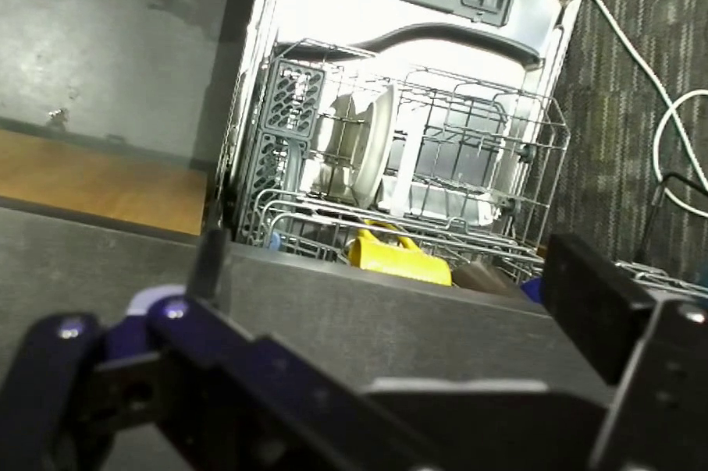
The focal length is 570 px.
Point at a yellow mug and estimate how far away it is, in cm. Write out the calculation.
Pixel: (403, 261)
Endpoints: (350, 246), (447, 265)
Apparent span = √((447 - 350)² + (265 - 246)²) = 99 px
Actual span ≈ 10.2 cm
Depth = focal length × actual span / apparent span = 570 × 10.2 / 99 = 58.7 cm
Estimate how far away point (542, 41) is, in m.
1.03
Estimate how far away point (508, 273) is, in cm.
65.6
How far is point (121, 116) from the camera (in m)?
1.20
